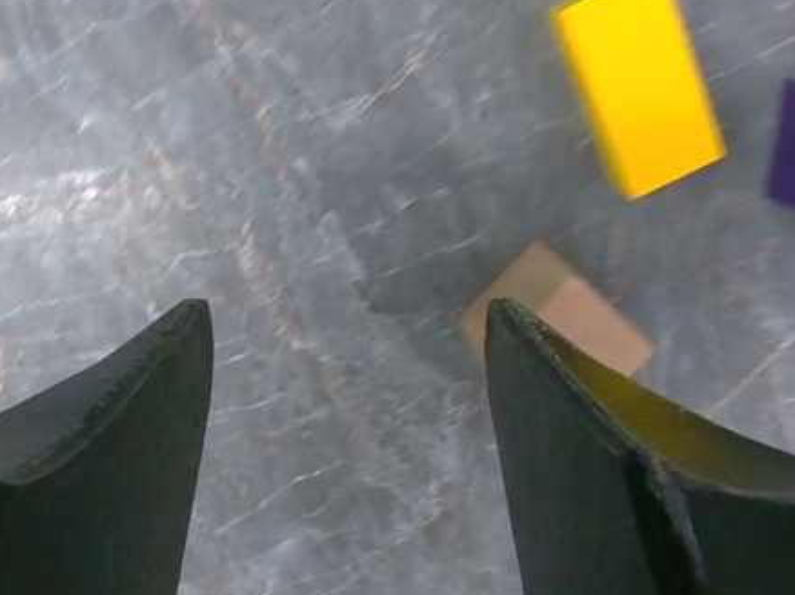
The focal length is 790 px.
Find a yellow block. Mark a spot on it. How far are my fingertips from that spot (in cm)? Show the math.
Where the fingertips would meet: at (348, 315), depth ≈ 15.0 cm
Yellow block: at (619, 28), depth ≈ 18.0 cm
Ahead = object depth − fingertip depth = 18.0 − 15.0 = 3.0 cm
Right of the fingertips ≈ 6.2 cm
Down from the fingertips ≈ -6.2 cm
Distance = √(ahead² + right² + down²) = √(3.0² + 6.2² + (-6.2)²) = 9.3 cm
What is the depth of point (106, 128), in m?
0.188
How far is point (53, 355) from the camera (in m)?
0.202
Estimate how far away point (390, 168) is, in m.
0.198
